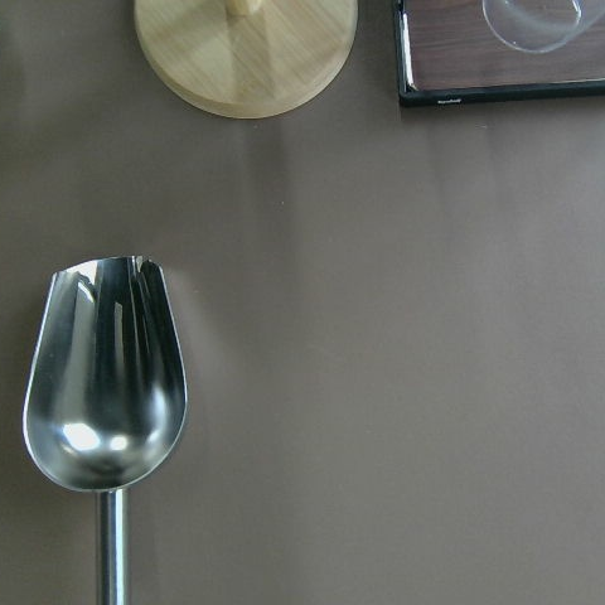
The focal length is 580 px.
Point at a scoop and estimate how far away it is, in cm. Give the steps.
Position in the image: (105, 396)
Edges: (24, 411), (177, 441)
Size in pixels = √((177 - 24)² + (441 - 411)²) = 156 px
Physical size ≈ 9.4 cm
Distance from the camera = focal length · physical size / size in pixels = 580 · 9.4 / 156 = 34.9 cm
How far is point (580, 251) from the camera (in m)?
0.395
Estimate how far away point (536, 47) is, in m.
0.398
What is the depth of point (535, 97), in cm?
39.8
